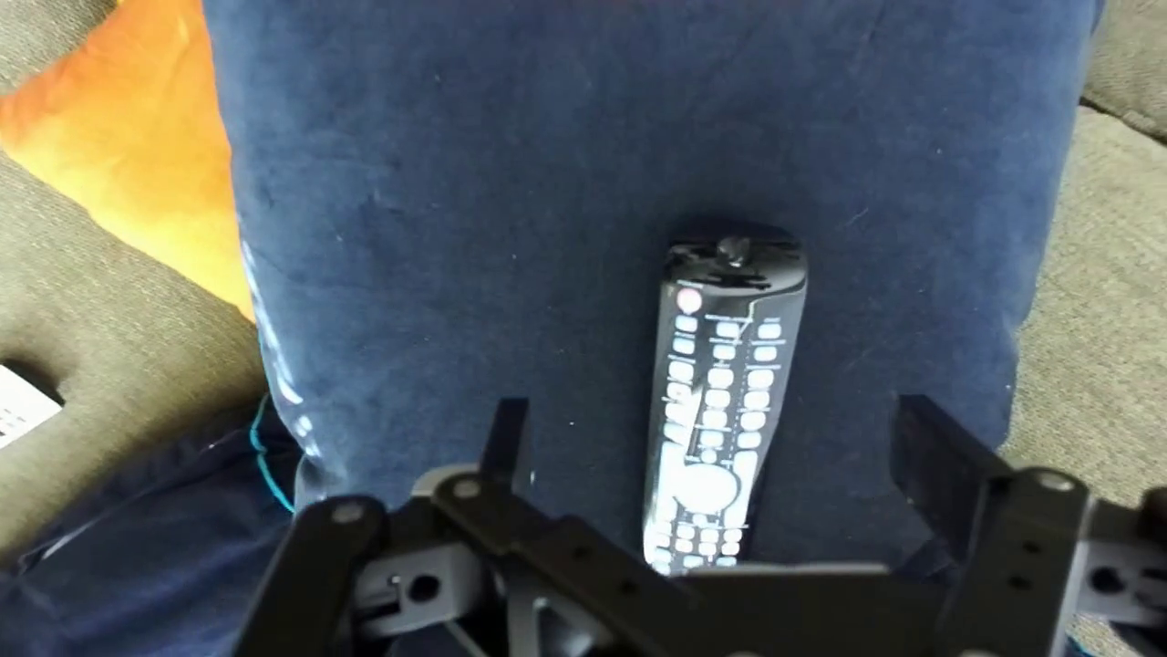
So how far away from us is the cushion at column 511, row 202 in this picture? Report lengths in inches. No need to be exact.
10 inches
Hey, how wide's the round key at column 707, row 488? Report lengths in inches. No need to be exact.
1 inch
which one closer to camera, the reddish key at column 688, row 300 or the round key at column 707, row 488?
the reddish key
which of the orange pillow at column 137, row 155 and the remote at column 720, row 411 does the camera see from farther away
the orange pillow
